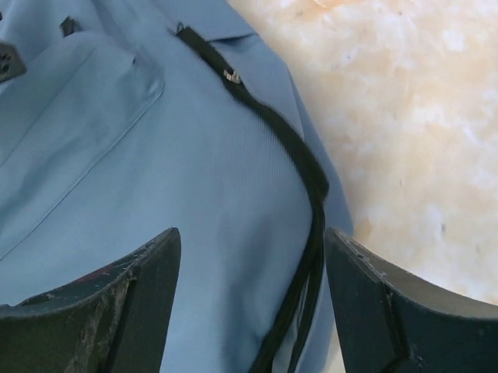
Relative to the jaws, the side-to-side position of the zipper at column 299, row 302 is 2.6 centimetres to the right.
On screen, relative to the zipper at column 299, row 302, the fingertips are higher.
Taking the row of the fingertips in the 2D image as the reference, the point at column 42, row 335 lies below it.
